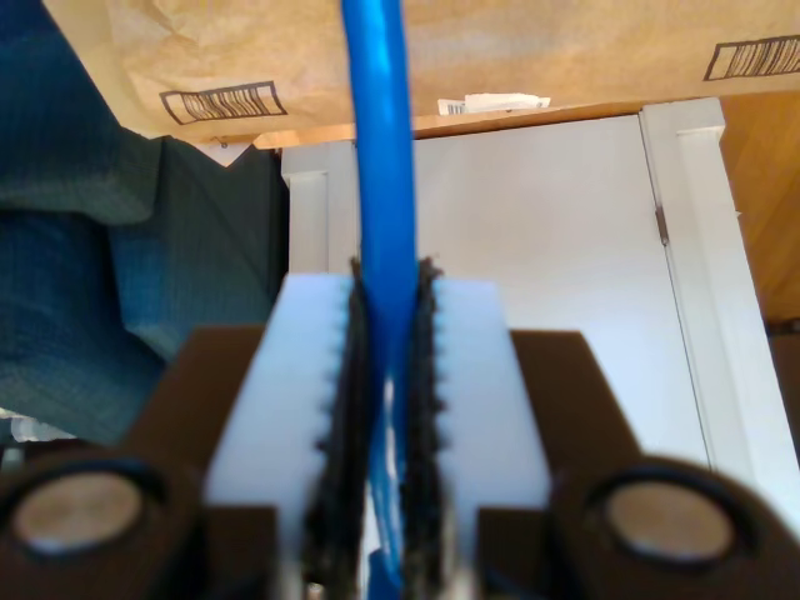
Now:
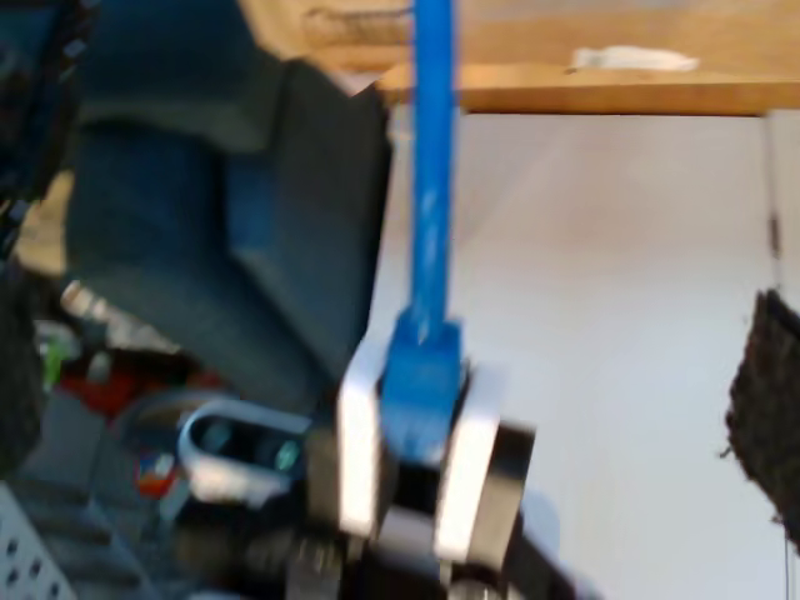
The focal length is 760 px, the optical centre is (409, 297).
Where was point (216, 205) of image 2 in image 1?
[107, 280]
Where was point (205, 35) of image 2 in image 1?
[70, 110]
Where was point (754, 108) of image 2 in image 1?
[628, 108]
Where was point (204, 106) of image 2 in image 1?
[78, 183]
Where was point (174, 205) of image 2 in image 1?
[61, 288]
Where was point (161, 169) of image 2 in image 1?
[42, 252]
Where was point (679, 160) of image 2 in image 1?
[564, 166]
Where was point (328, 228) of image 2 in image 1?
[230, 282]
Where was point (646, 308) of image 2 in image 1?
[555, 312]
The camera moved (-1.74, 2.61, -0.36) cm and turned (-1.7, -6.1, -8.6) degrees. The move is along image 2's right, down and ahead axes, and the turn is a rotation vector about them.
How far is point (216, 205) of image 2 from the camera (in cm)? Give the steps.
In image 1: (107, 280)
Lens distortion: small
Without the rotation = (107, 280) rotated by (1.7, 6.1, 8.6) degrees = (204, 221)
Disparity in y = 221 − 205 = 16 px
Pixels from centre = 221 − 297 = -76 px
Depth = (focal length × move down − pixels from centre × move ahead) ÷ disparity = (760 × 2.61 − (-76) × (-0.36)) ÷ 16 = (1983.6 − 27.36) ÷ 16 = 1956.24 ÷ 16 = 122.3 cm
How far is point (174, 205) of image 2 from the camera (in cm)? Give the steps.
In image 1: (61, 288)
Lens distortion: small
Without the rotation = (61, 288) rotated by (1.7, 6.1, 8.6) degrees = (161, 222)
Disparity in y = 222 − 205 = 17 px
Pixels from centre = 222 − 297 = -75 px
Depth = (focal length × move down − pixels from centre × move ahead) ÷ disparity = (760 × 2.61 − (-75) × (-0.36)) ÷ 17 = (1983.6 − 27) ÷ 17 = 1956.6 ÷ 17 = 115.1 cm
